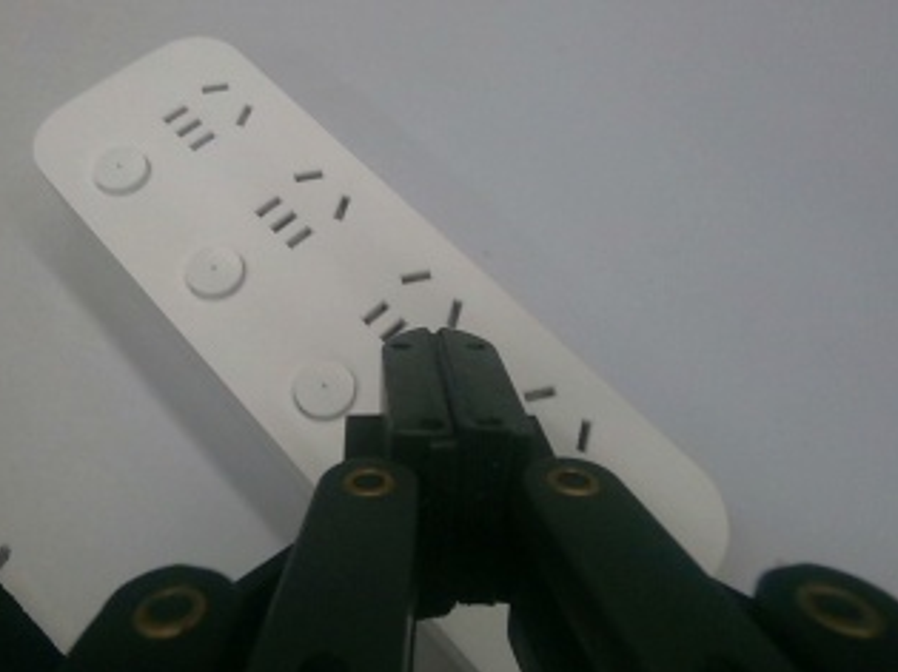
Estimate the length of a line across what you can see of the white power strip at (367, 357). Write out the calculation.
Actual size ≈ 6.6 cm
Edge pixels: (286, 448), (460, 256)
Apparent size = √((460 - 286)² + (448 - 256)²) = 259 px
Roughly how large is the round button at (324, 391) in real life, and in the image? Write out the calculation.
Actual size ≈ 1.4 cm
Edge pixels: (295, 391), (354, 391)
Apparent size = 354 - 295 = 59 px
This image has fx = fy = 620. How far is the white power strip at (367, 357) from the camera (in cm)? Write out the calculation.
Depth = focal length · actual size / apparent size = 620 · 6.6 / 259 = 15.8 cm
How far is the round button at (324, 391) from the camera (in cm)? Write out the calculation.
Depth = focal length · actual size / apparent size = 620 · 1.4 / 59 = 14.7 cm
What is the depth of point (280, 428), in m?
0.14
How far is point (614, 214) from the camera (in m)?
0.20
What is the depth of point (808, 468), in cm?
17.4
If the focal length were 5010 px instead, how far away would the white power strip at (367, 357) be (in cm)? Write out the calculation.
Depth = focal length · actual size / apparent size = 5010 · 6.6 / 259 = 127.7 cm
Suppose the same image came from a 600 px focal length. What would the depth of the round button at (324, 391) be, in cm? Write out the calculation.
Depth = focal length · actual size / apparent size = 600 · 1.4 / 59 = 14.2 cm
